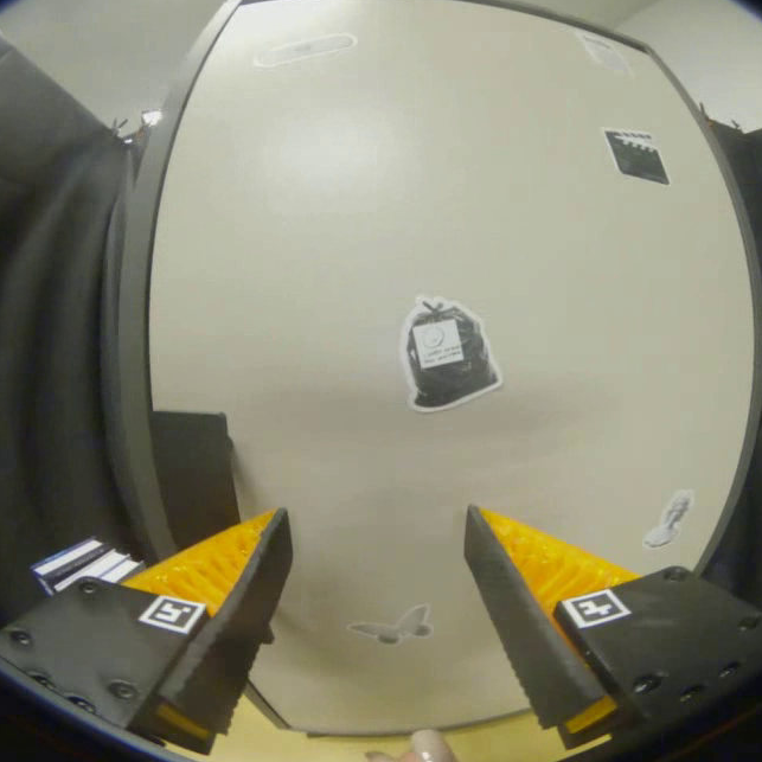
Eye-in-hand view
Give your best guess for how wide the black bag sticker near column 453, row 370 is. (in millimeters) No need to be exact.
30 mm

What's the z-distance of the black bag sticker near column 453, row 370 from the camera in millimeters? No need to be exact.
That's 130 mm.

